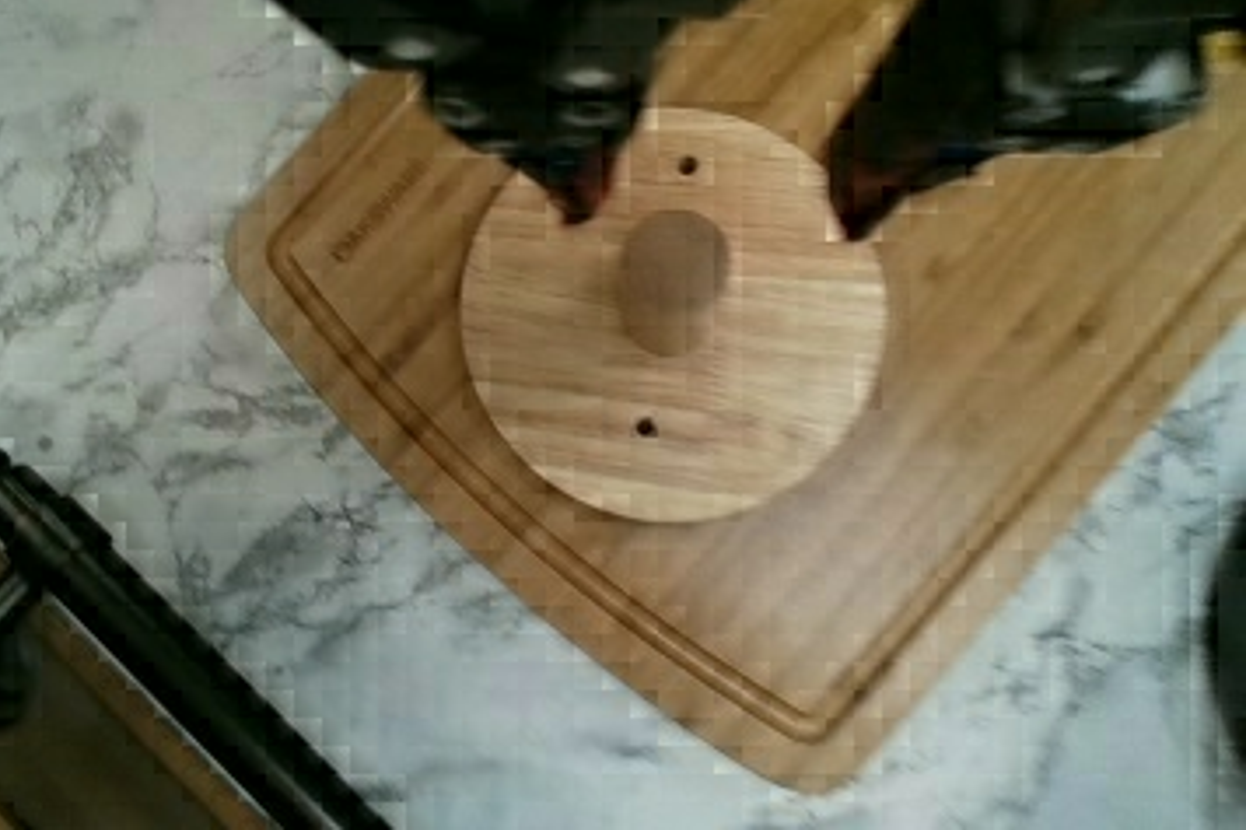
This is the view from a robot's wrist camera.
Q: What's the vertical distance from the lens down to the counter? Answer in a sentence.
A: It's 15.9 inches up.
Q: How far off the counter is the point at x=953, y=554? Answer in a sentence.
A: Its height is 0.7 inches.
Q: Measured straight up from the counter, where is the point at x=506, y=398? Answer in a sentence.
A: Its height is 1.7 inches.
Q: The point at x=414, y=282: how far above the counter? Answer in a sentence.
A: It's 0.8 inches up.
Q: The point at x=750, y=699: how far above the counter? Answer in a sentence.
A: Its height is 0.7 inches.
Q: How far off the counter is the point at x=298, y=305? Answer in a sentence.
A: Its height is 0.8 inches.
